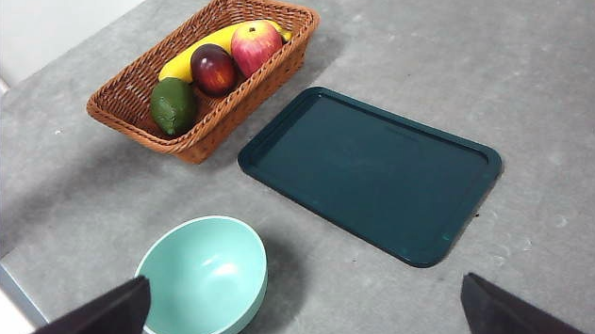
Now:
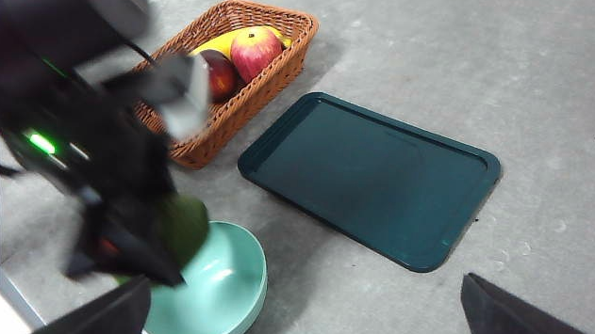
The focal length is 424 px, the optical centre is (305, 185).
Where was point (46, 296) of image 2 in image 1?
[46, 291]
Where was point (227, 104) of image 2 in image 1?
[227, 99]
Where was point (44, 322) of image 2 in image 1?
[46, 319]
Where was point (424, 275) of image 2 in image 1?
[425, 270]
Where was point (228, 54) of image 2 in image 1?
[228, 48]
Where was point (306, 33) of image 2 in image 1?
[307, 27]
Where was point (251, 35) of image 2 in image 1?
[251, 29]
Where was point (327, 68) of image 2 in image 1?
[328, 62]
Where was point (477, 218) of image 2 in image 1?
[478, 213]
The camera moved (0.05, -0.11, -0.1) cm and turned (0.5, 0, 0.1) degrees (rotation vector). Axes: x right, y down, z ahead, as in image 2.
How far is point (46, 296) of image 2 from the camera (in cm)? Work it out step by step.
Same point in image 1: (46, 291)
Lens distortion: small
Without the rotation = (46, 291) rotated by (-0.5, 0, -0.1) degrees = (46, 295)
Parallax in y = 295 − 296 = -1 px, too small to triangulate
Estimated depth ≈ 44.9 cm
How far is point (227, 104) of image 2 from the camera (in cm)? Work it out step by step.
Same point in image 1: (227, 99)
Lens distortion: small
Without the rotation = (227, 99) rotated by (-0.5, 0, -0.1) degrees = (227, 103)
Parallax in y = 103 − 104 = -1 px, too small to triangulate
Estimated depth ≈ 49.7 cm
